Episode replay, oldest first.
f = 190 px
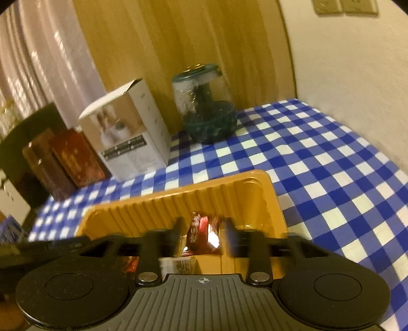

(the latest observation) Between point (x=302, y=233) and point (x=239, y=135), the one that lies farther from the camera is point (x=239, y=135).
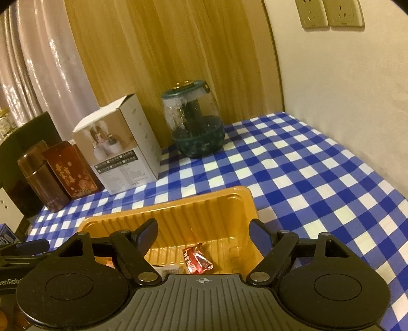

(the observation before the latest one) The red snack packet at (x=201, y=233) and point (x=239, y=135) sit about 12.9 in from each other.
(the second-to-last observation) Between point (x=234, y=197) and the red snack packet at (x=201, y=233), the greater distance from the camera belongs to point (x=234, y=197).
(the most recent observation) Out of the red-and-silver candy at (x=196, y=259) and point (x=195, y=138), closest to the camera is the red-and-silver candy at (x=196, y=259).
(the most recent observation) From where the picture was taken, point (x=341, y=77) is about 10.1 in away.
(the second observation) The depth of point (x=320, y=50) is 10.7 in.
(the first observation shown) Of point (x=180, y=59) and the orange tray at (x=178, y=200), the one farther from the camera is point (x=180, y=59).
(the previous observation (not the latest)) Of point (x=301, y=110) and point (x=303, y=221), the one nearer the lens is point (x=303, y=221).
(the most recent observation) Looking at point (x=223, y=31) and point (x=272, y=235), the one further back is point (x=223, y=31).
